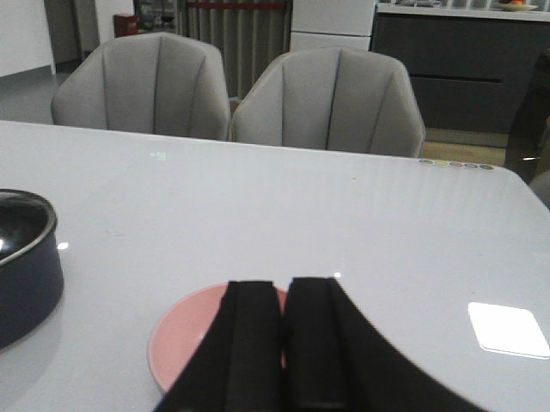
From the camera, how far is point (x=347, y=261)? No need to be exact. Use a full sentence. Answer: The depth of point (x=347, y=261) is 20 in.
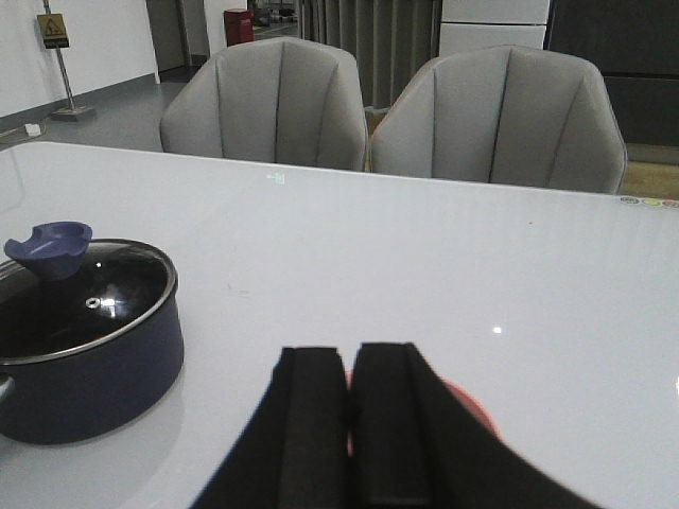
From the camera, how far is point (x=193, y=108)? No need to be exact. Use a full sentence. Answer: The depth of point (x=193, y=108) is 44 in.
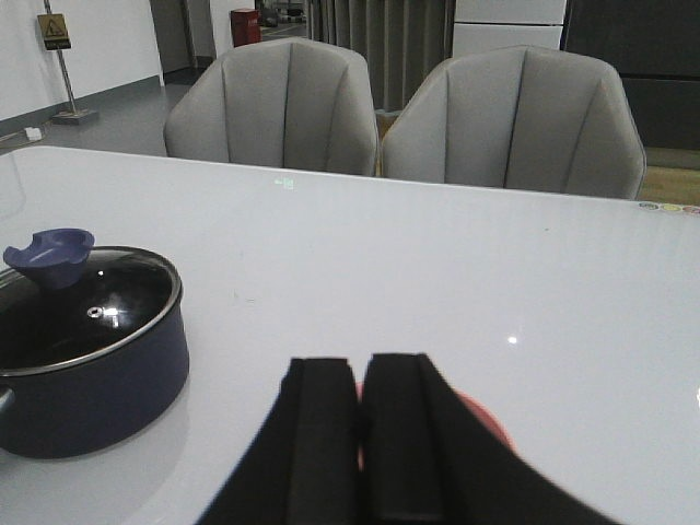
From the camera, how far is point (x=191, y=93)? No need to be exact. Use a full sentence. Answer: The depth of point (x=191, y=93) is 45 in.
